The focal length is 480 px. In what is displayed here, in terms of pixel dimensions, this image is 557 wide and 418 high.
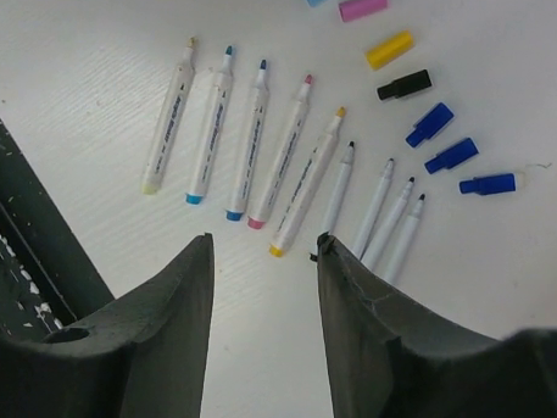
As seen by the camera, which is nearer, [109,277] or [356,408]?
[356,408]

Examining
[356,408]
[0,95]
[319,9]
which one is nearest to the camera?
[356,408]

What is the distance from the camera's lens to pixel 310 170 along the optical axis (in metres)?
0.322

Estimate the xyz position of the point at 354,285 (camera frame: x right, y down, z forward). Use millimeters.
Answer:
(16, 16, 101)

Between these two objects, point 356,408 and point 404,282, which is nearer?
point 356,408

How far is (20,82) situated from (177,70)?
0.117 m

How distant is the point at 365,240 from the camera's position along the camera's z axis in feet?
1.084

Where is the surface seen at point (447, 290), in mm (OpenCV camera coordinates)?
(119, 57, 338)

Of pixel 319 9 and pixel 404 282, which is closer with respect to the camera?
pixel 319 9

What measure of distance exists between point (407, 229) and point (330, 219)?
53 mm

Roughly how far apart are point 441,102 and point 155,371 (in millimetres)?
287

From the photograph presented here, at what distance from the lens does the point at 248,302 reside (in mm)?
348

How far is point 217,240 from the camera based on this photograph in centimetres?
34.2

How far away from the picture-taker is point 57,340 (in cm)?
7.4

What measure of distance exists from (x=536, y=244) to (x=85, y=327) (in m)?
0.327

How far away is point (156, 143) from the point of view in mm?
333

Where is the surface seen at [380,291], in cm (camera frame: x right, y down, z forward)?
(2.1, 1.7, 9.9)

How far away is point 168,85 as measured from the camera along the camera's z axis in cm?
32.8

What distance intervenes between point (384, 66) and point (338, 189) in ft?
0.291

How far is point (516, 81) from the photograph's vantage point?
0.314 metres

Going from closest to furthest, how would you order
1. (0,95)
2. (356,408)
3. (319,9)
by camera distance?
1. (356,408)
2. (319,9)
3. (0,95)

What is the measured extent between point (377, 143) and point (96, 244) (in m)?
0.214

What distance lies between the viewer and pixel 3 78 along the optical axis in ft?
1.098
